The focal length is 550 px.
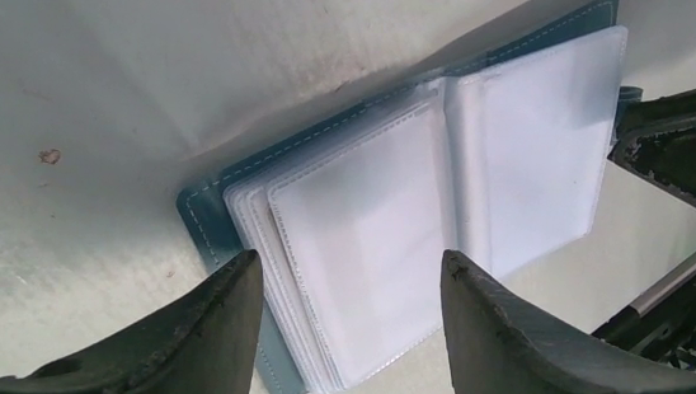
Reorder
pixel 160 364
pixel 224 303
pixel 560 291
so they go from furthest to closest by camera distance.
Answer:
1. pixel 560 291
2. pixel 224 303
3. pixel 160 364

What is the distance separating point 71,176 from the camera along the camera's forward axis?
127mm

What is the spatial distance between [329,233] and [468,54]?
0.070m

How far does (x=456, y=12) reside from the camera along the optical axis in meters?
0.158

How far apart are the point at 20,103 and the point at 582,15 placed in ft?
0.545

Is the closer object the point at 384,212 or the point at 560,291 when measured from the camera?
the point at 384,212

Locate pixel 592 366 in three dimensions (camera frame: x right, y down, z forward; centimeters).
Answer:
(3.2, 2.2, 7.1)

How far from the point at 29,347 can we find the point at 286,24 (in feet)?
0.351

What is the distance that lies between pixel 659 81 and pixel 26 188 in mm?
234

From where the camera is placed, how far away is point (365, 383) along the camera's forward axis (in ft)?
0.754

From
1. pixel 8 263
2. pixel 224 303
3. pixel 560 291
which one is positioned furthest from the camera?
pixel 560 291

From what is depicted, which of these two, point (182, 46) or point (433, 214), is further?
point (433, 214)

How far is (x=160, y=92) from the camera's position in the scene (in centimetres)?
12.8

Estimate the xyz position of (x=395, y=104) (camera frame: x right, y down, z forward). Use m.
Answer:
(0.014, -0.027, 0.157)

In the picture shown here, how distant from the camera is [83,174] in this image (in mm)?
128

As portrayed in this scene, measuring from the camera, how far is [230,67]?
133mm

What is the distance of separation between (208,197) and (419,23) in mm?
76

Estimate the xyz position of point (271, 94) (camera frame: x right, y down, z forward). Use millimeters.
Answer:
(-20, -27, 142)

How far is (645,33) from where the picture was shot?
20.7 cm

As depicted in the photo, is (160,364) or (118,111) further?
(118,111)

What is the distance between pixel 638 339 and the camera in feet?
1.107

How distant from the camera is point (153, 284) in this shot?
15.3 cm

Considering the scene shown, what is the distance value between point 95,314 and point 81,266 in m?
0.017
